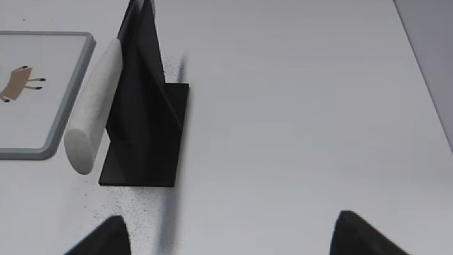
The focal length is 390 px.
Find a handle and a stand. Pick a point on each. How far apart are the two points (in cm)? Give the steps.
Handle: pixel (93, 117), depth ≈ 27.1 cm
Stand: pixel (147, 106), depth ≈ 40.8 cm
Offset across the image ≈ 2.8 cm
Depth offset = 40.8 - 27.1 = 13.7 cm
Total distance = √(offset across the image² + depth offset²) = √(2.8² + 13.7²) = 14.0 cm
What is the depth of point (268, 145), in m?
0.449
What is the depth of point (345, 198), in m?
0.408
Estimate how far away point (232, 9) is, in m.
0.612
